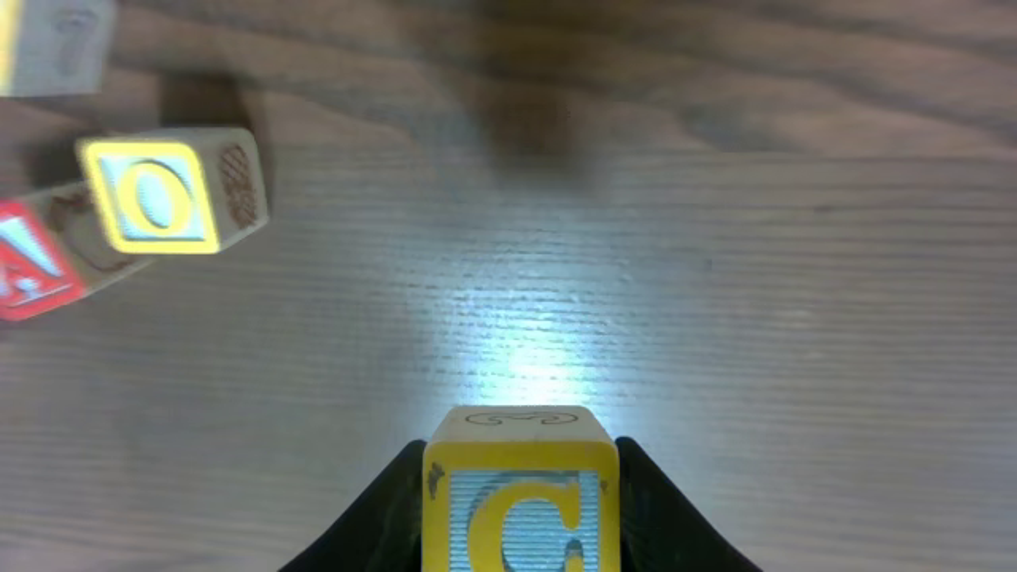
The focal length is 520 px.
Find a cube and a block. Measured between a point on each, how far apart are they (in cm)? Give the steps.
Cube: pixel (61, 262), depth ≈ 14.2 cm
Block: pixel (520, 461), depth ≈ 7.6 cm
Gap in the image plane ≈ 13.1 cm
Depth gap = 14.2 − 7.6 = 6.6 cm
Distance = √(gap in the image plane² + depth gap²) = √(13.1² + 6.6²) = 14.7 cm
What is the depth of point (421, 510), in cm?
8.1
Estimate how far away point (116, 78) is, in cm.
15.1
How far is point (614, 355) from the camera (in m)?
0.182
